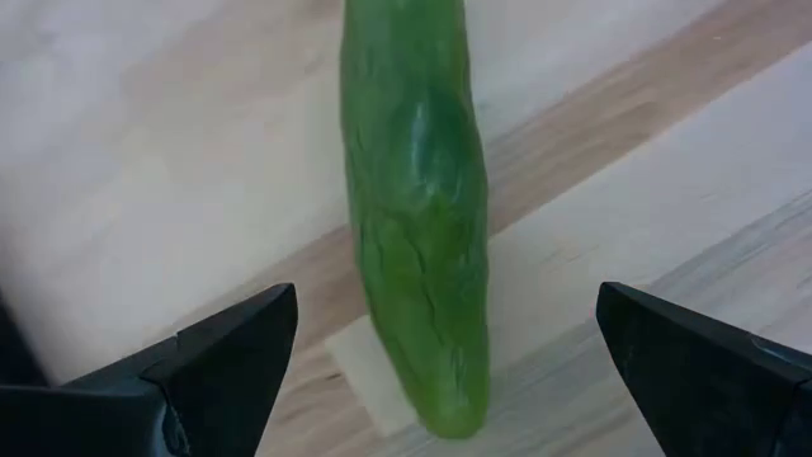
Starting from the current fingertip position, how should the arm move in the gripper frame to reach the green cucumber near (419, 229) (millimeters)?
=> It's 7 millimeters left, 15 millimeters up and 17 millimeters forward.
